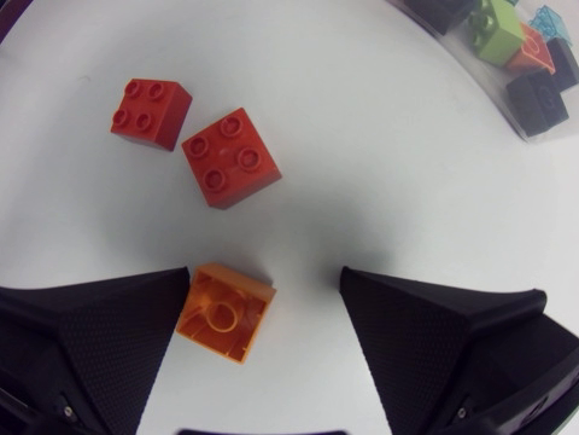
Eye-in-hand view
how far away is the spot at pixel (x=200, y=347) from the camera in this shot
Give it in cm. No need to be exact. Just the number. Answer: 12
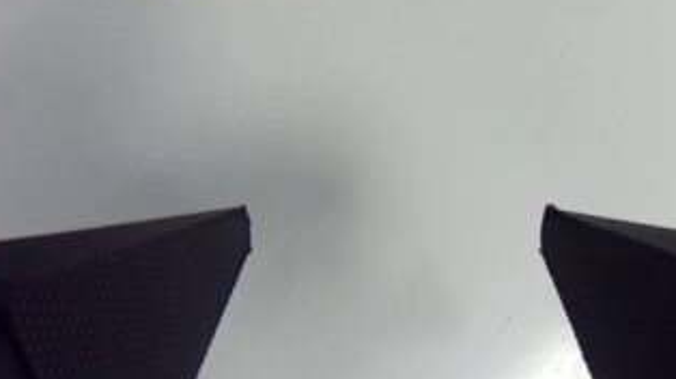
how far away is the spot at pixel (x=657, y=296) from the camera in this shot
Give it in cm. No need to be exact. Just the number. Answer: 6
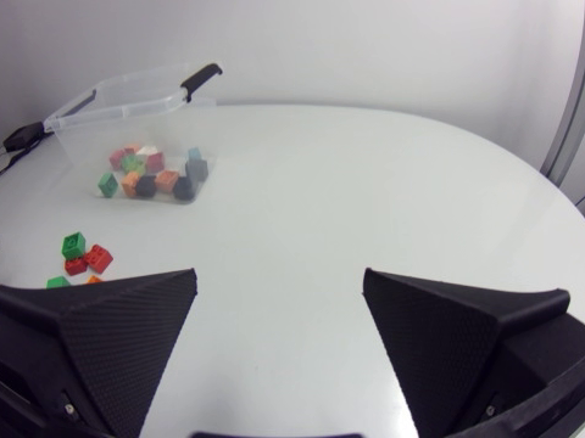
how far away is the spot at pixel (x=173, y=224) from the camera in this shot
Give it in cm. No need to be exact. Just the number. Answer: 38
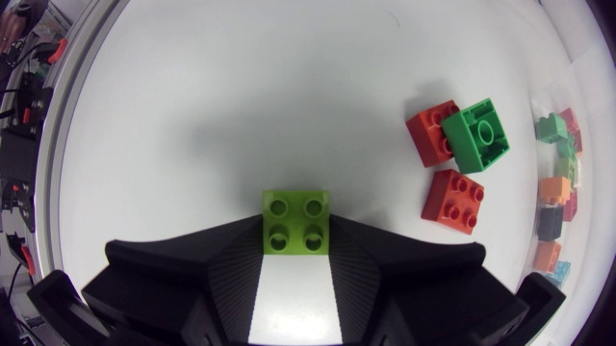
how far away is the spot at pixel (x=415, y=47) from the camera in this shot
Give it in cm. No need to be exact. Just the number. Answer: 13
